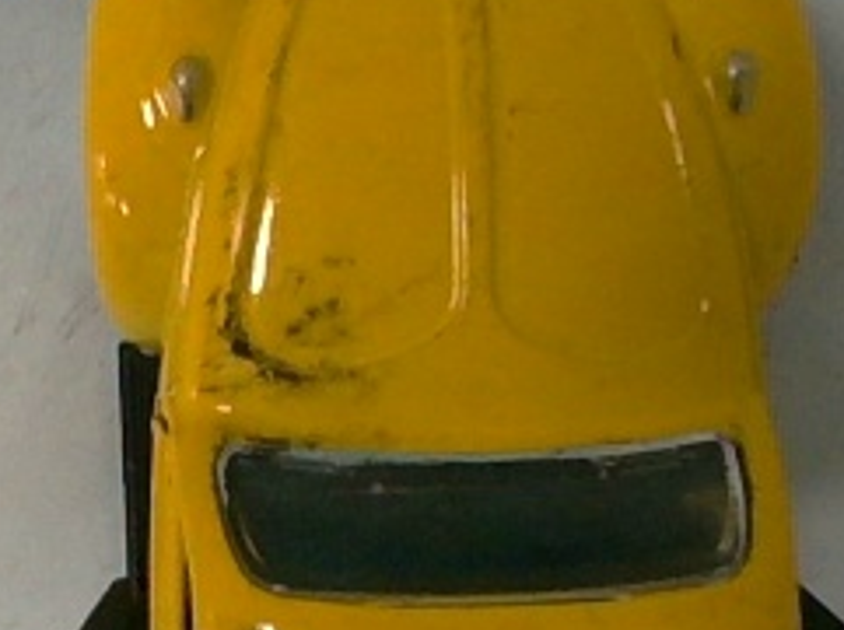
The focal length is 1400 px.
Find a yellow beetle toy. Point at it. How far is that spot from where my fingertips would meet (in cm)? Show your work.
Where the fingertips would meet: at (376, 613), depth ≈ 10.0 cm
Yellow beetle toy: at (471, 495), depth ≈ 7.8 cm
Forward = object depth − fingertip depth = 7.8 − 10.0 = -2.2 cm
Right of the fingertips ≈ 0.3 cm
Down from the fingertips ≈ -1.2 cm
Distance = √(forward² + right² + down²) = √((-2.2)² + 0.3² + (-1.2)²) = 2.5 cm
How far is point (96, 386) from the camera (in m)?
0.106
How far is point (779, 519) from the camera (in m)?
0.079
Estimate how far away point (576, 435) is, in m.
0.079
